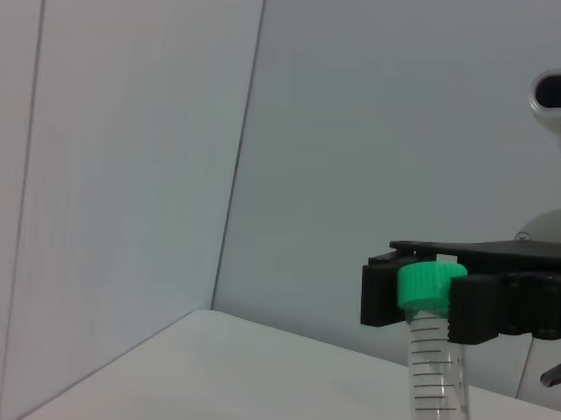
- Estimate depth: the point at x=365, y=23. (Unit: inches)
- around 29.8 inches
- Give me the depth of the point at x=122, y=368. (Unit: inches)
- around 25.2 inches
- Find the depth of the point at x=501, y=159. (Unit: inches)
- around 29.0 inches
- Camera-to-point at x=316, y=9 range? (Unit: inches)
- around 30.4 inches
- Say the depth of the point at x=35, y=39. (Unit: inches)
- around 17.0 inches
- how about the point at x=231, y=240, is it farther than 20 inches from the camera
Reply YES or NO.
- YES
- Straight-line distance, the point at x=122, y=368 to the point at x=316, y=9? (Unit: inches)
- around 17.5 inches
- What distance separates the point at x=460, y=208 from the camera? (Unit: inches)
- around 29.8 inches
